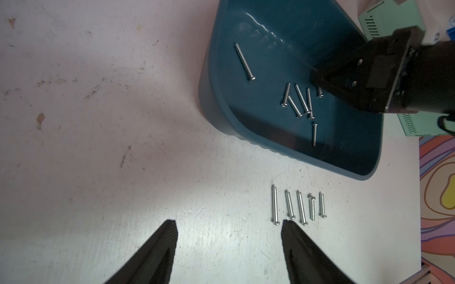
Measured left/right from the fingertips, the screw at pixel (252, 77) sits 1 inch right.
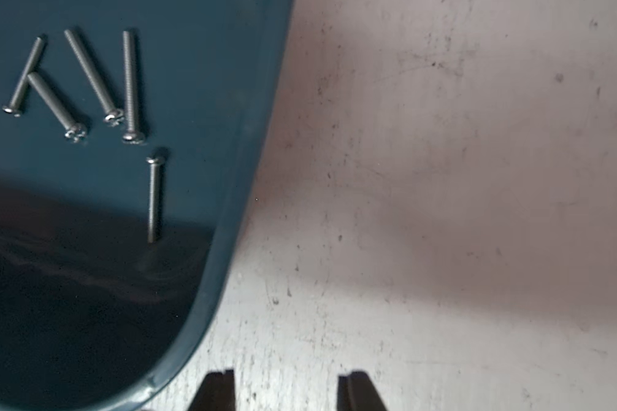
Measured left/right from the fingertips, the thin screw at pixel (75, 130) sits 4 inches left.
